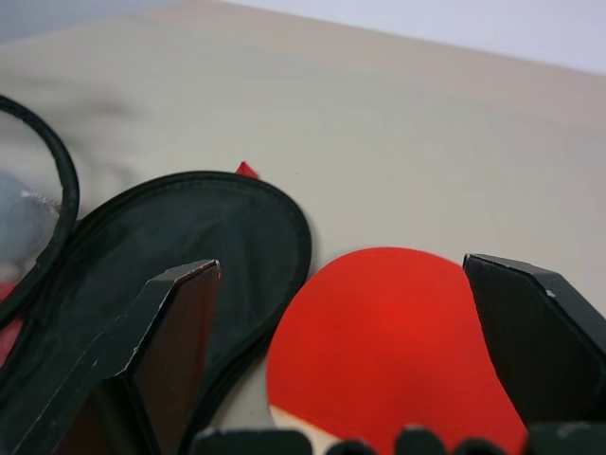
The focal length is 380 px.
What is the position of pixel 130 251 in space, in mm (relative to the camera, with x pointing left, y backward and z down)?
(117, -261, 17)

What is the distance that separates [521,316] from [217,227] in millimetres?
230

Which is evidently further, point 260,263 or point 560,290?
point 260,263

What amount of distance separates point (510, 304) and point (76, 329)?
0.750ft

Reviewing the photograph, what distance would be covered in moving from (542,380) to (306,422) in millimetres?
127

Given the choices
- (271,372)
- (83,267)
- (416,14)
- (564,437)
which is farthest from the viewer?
(416,14)

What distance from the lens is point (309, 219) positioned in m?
0.293

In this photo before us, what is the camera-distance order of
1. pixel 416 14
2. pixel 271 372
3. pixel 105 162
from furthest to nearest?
pixel 416 14 > pixel 105 162 > pixel 271 372

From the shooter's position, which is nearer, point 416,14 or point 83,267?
point 83,267

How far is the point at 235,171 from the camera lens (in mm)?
337

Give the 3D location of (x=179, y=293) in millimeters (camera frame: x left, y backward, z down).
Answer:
(24, -74, 13)

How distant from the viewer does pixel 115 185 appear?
0.317 metres

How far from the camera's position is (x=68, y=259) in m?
0.250

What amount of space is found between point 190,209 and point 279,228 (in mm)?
73

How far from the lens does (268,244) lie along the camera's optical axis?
266mm

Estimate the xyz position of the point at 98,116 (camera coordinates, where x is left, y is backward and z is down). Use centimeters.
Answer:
(21.7, -40.4, -12.2)

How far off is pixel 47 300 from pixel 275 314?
14.0 cm

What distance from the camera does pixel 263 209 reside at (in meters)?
0.292

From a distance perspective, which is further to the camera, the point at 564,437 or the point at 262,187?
the point at 262,187

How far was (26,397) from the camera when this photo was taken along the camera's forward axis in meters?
0.191

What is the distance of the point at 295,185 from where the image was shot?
0.323 m

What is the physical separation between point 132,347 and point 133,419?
0.037 ft

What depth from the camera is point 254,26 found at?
64.1 centimetres
